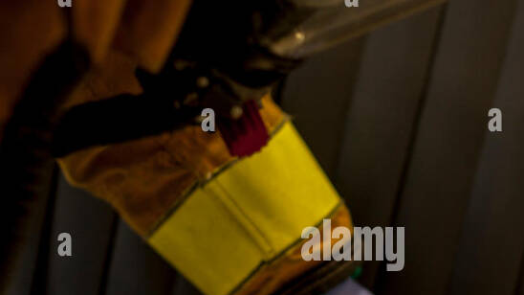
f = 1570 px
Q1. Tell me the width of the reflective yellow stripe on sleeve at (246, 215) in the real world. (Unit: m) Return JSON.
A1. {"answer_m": 0.08}

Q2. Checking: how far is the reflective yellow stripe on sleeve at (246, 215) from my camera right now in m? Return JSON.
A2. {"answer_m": 1.26}

